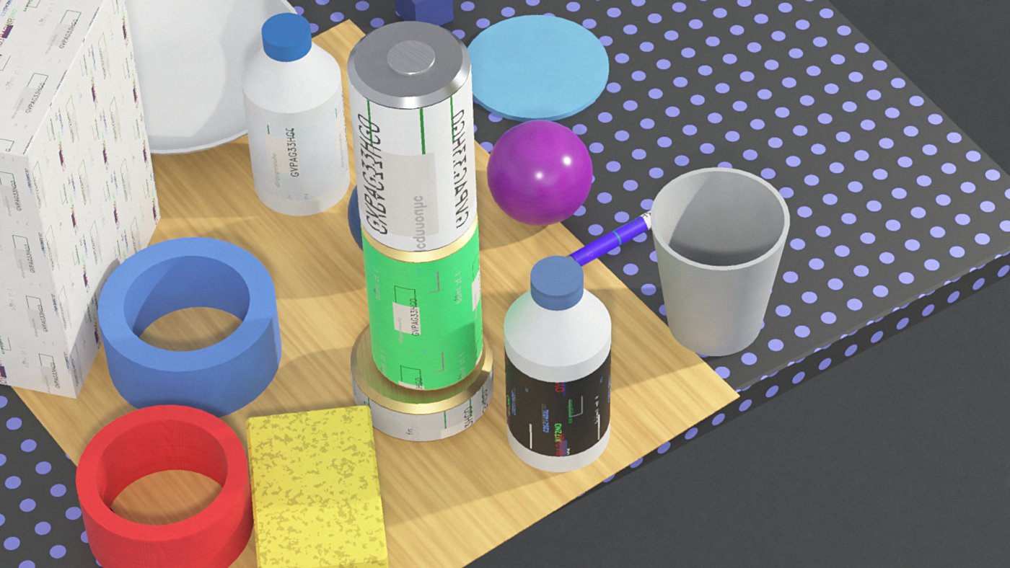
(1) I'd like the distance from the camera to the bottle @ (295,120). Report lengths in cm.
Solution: 178
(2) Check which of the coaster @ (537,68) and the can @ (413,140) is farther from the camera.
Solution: coaster
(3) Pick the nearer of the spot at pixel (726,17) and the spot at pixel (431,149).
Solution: spot at pixel (431,149)
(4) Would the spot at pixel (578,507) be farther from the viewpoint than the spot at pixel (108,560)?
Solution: yes
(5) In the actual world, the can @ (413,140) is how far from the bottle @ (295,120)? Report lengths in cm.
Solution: 26
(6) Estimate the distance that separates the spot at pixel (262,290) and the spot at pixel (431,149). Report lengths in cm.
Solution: 23
